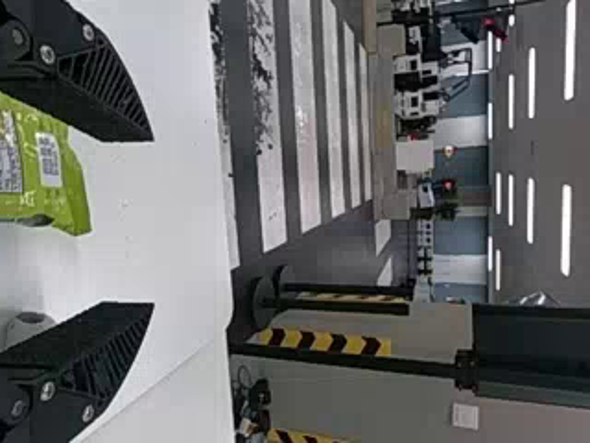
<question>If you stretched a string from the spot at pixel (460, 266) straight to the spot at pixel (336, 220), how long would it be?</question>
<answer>11.95m</answer>
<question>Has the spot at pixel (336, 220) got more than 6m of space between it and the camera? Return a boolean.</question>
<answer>False</answer>
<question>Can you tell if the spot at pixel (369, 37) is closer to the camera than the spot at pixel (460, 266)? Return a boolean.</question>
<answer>True</answer>
